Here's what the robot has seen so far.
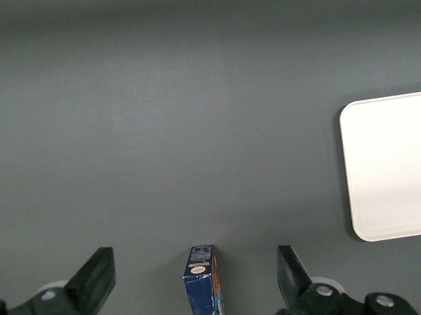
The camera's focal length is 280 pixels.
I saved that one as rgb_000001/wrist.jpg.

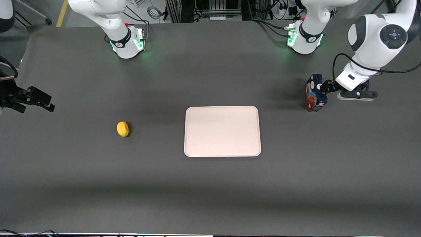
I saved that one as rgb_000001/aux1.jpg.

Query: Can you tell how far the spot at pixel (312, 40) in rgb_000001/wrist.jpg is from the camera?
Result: Looking through the camera, the spot at pixel (312, 40) in rgb_000001/wrist.jpg is about 20.3 cm away.
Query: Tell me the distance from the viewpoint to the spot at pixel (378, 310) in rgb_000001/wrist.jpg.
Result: Along the camera's viewing axis, the spot at pixel (378, 310) in rgb_000001/wrist.jpg is 8.8 cm out.
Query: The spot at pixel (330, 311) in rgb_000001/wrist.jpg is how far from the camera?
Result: The camera sees the spot at pixel (330, 311) in rgb_000001/wrist.jpg at a depth of 9.0 cm.
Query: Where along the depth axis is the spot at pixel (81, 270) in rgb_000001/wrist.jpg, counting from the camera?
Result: Relative to the camera, the spot at pixel (81, 270) in rgb_000001/wrist.jpg sits at a depth of 12.5 cm.
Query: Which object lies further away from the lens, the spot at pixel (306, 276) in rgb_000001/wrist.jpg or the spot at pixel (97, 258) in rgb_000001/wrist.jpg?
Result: Of the spot at pixel (306, 276) in rgb_000001/wrist.jpg and the spot at pixel (97, 258) in rgb_000001/wrist.jpg, the one with the larger depth is the spot at pixel (97, 258) in rgb_000001/wrist.jpg.
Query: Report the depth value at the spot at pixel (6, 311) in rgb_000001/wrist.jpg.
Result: As far as I can tell, the spot at pixel (6, 311) in rgb_000001/wrist.jpg is 10.3 cm from the camera.
